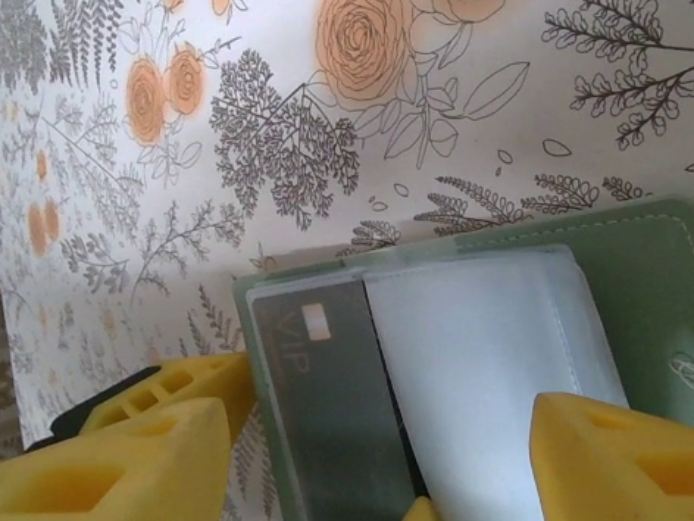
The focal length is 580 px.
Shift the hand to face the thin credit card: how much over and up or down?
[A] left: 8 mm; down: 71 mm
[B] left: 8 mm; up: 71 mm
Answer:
[A]
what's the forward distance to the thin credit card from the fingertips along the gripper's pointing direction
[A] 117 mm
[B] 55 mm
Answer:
[B]
